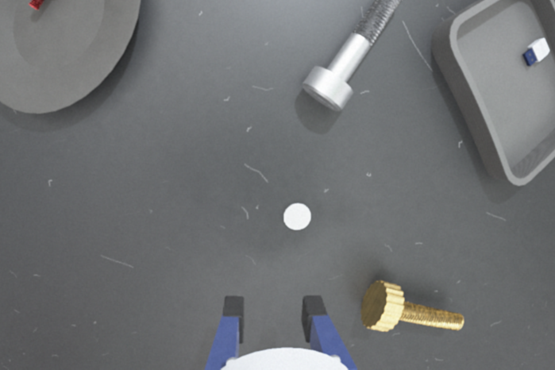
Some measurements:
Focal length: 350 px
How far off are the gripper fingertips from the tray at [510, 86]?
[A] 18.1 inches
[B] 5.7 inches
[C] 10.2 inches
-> [C] 10.2 inches
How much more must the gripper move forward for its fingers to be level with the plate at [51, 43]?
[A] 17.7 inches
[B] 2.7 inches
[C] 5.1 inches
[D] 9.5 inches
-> [B] 2.7 inches
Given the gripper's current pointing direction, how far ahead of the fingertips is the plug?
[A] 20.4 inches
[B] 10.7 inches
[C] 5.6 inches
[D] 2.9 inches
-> [D] 2.9 inches
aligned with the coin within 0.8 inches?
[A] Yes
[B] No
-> [B] No
